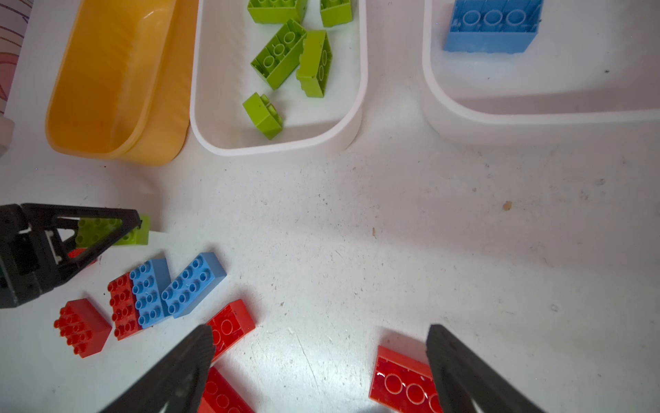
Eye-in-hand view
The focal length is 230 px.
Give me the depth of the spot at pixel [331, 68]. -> approximately 25.2cm
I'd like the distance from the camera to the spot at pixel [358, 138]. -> approximately 23.5cm
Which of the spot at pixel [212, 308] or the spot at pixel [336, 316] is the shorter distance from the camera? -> the spot at pixel [336, 316]
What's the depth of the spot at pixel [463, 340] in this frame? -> approximately 18.6cm
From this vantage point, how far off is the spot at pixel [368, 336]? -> approximately 20.6cm
